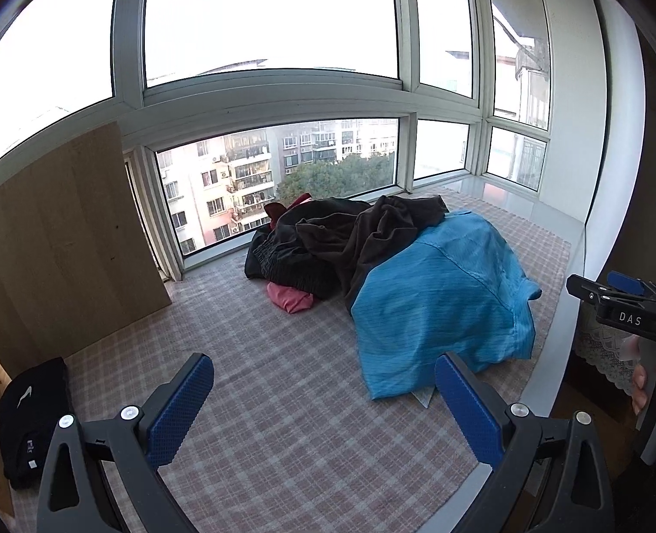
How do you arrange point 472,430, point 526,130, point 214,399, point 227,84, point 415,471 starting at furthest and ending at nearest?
point 526,130 > point 227,84 > point 214,399 > point 415,471 > point 472,430

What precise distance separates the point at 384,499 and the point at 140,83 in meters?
0.783

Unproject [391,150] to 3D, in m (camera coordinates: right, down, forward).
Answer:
(0.247, -0.454, 0.958)

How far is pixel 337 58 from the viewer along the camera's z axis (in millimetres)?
640

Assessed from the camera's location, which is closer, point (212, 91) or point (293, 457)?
point (293, 457)

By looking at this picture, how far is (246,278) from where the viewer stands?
0.586 meters

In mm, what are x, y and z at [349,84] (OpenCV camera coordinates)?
(67, -561, 684)

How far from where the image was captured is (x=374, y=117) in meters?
0.803

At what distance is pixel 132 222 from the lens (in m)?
0.415

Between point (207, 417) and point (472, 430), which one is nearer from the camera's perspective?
point (472, 430)

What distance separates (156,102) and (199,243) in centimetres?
38.4

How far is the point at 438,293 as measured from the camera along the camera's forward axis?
356 mm

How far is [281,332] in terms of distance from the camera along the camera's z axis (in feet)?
1.486

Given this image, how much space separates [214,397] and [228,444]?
8.1 cm

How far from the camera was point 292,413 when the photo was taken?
32.6cm

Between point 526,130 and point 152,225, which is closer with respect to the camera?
point 152,225

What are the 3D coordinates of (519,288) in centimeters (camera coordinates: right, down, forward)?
(31.0, 3.4, 35.2)

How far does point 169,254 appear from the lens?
54.8 centimetres

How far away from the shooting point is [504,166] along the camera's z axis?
1294 millimetres

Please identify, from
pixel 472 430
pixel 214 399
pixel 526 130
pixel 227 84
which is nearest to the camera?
pixel 472 430

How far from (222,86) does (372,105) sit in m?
0.455

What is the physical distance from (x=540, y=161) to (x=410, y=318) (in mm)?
1497

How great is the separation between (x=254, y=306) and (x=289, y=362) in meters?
0.157
